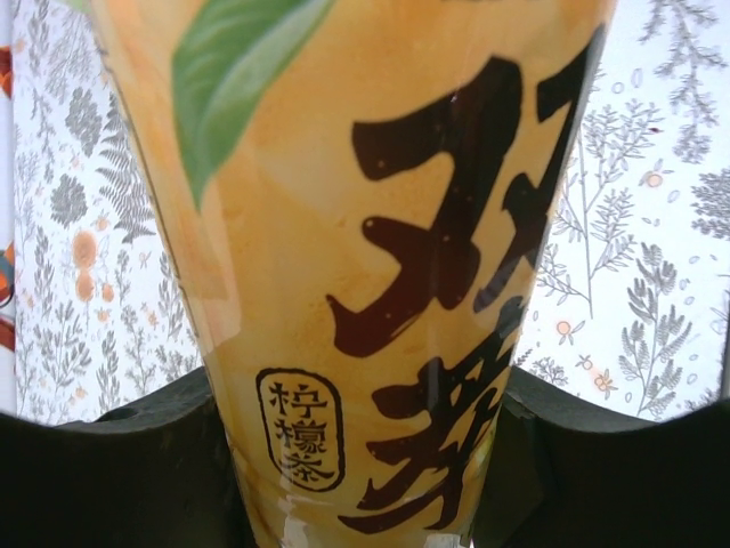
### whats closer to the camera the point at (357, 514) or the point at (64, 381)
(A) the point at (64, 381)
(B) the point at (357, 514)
B

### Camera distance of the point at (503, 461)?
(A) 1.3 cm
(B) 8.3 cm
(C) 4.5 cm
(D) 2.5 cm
B

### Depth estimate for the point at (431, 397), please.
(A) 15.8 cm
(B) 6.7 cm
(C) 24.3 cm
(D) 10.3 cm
B

